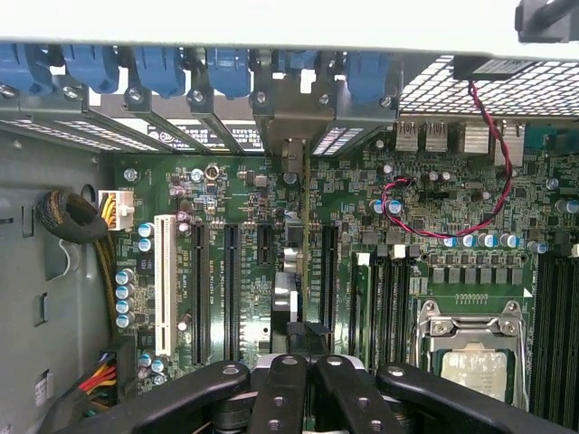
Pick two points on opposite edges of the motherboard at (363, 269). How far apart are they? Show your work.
Real size: about 27.4 cm
Edge pixels: (120, 272), (544, 267)
Size in pixels = sqrt((544 - 120)^2 + (272 - 267)^2) = 424 px
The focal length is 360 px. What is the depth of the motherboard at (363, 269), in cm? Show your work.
Distance from the camera = focal length * real size / size in pixels = 360 * 27.4 / 424 = 23.3 cm
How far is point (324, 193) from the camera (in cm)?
22.7
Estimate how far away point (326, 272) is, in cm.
22.8
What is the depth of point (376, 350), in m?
0.232
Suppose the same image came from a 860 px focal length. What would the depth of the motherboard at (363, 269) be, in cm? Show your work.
Distance from the camera = focal length * real size / size in pixels = 860 * 27.4 / 424 = 55.6 cm
